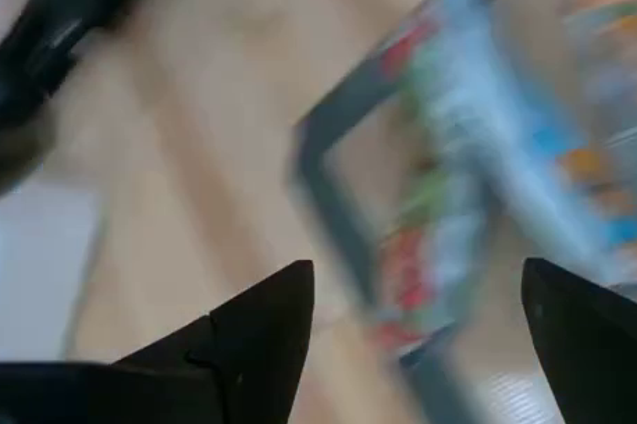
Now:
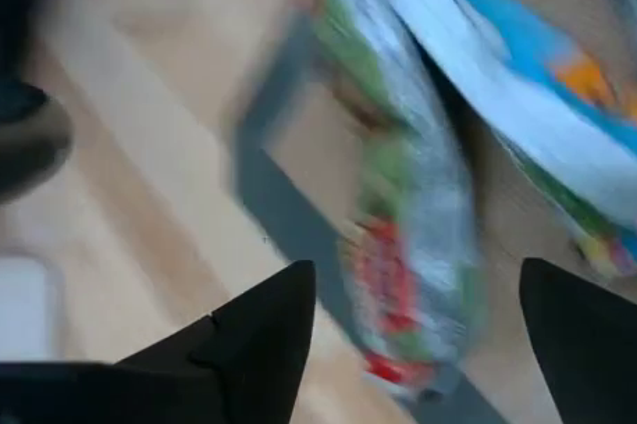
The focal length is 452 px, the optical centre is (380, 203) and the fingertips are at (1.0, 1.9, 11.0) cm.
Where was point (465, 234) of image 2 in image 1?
[478, 248]
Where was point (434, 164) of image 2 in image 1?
[464, 196]
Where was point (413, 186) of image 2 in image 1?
[444, 207]
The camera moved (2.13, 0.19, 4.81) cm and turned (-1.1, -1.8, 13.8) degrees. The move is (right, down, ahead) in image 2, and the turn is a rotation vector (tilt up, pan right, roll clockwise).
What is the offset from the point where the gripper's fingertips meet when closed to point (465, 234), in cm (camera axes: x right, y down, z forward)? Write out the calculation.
Same point in image 1: (478, 248)
Lens distortion: small
Without the rotation = (478, 248) rotated by (1.1, 1.8, -13.8) degrees = (500, 213)
Disparity in x = 500 - 465 = 35 px
Pixels from centre = 500 - 380 = 120 px
Depth = (focal length * move right - pixels from centre * move ahead) / disparity = (452 * 2.13 - 120 * 4.81) / 35 = (962.76 - 577.2) / 35 = 385.56 / 35 = 11.0 cm
Right of the camera = (x - centre x) * depth / focal length = (465 - 380) * 11.0 / 452 = 2.1 cm
Down from the camera = (y - centre y) * depth / focal length = (234 - 203) * 11.0 / 452 = 0.8 cm
From the fingertips = (right, down, depth) - fingertips = (2.1, 0.8, 11.0) - (1.0, 1.9, 11.0) = (1.1, -1.1, 0.0) cm
Between the fingers? maybe
